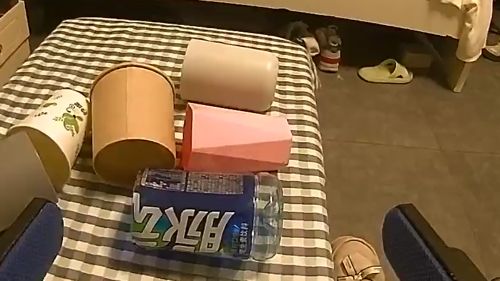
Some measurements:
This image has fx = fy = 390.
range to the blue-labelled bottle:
259 millimeters
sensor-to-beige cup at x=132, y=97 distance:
328 millimeters
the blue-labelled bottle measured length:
106 millimeters
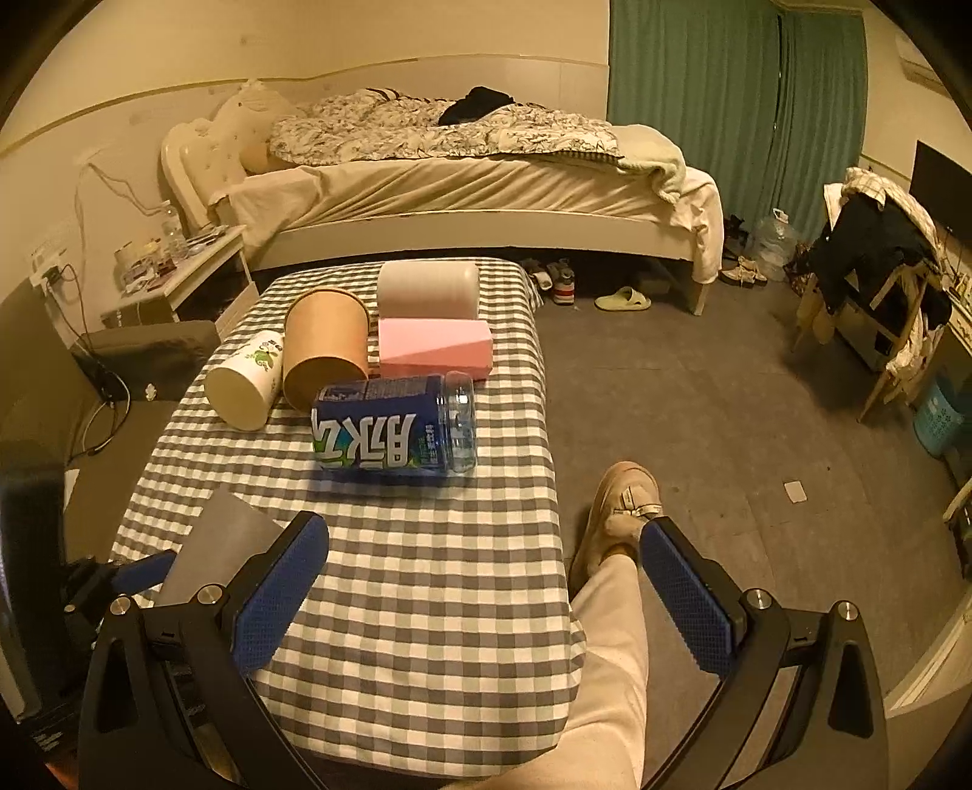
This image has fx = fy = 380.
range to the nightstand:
1046 millimeters
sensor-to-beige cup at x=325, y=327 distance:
279 millimeters
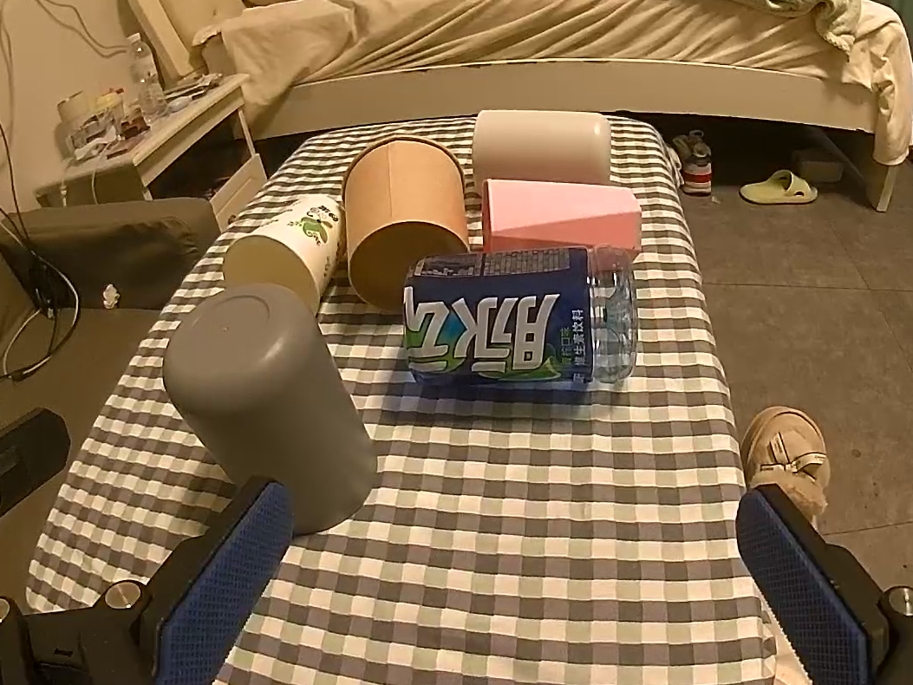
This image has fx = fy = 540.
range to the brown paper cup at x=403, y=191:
296 millimeters
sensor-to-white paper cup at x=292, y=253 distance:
292 millimeters
